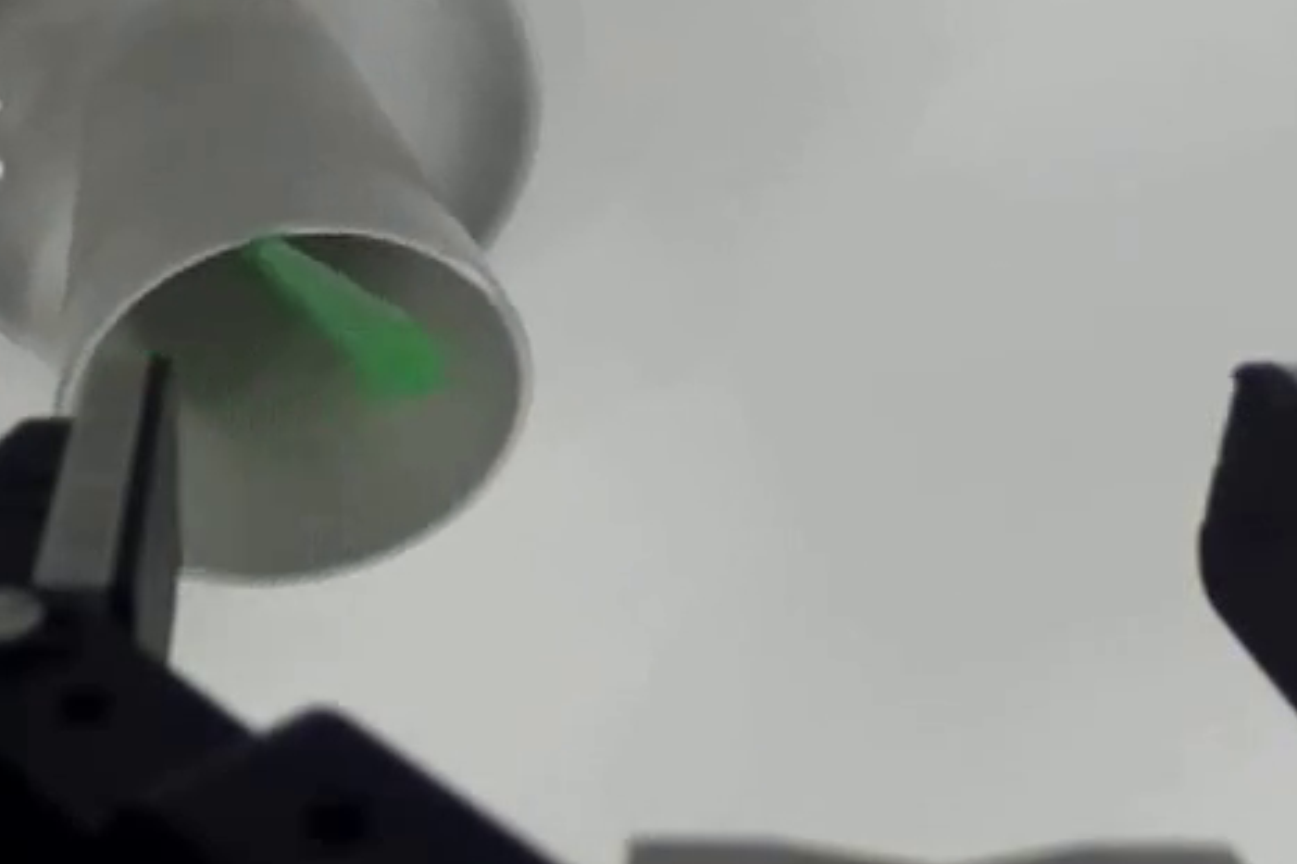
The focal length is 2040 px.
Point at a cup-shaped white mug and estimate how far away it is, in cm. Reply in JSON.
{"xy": [245, 148], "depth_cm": 38.0}
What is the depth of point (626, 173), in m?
0.495
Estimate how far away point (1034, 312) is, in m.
0.541
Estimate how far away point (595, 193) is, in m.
0.496
